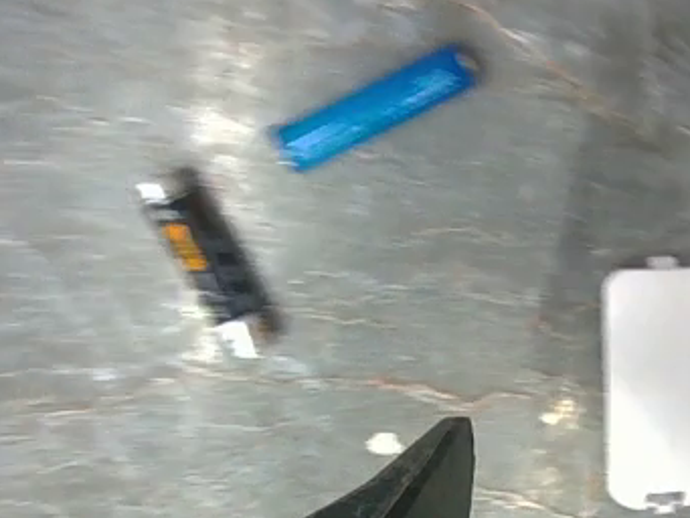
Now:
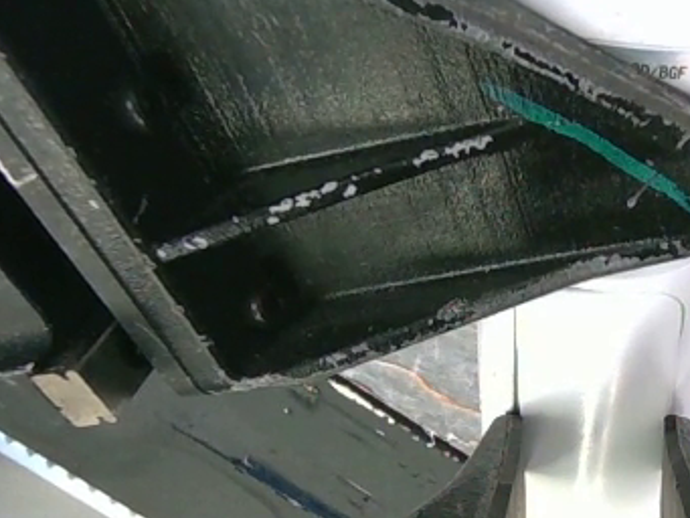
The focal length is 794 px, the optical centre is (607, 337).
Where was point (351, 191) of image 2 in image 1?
out of view
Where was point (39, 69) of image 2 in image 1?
moved
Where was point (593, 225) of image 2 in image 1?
moved
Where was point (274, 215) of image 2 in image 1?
out of view
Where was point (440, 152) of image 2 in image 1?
out of view
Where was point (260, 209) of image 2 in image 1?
moved
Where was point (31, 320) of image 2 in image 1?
out of view
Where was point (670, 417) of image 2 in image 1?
moved
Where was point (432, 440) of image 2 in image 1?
out of view
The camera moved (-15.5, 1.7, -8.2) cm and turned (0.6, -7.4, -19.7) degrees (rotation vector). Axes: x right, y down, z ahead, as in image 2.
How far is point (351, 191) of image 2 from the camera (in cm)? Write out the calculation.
Match in image 1: out of view, so can't triangulate
Depth by eye ≈ 9.8 cm
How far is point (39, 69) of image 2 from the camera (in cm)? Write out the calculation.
Match in image 1: it moved, so can't triangulate
Depth by eye ≈ 8.2 cm
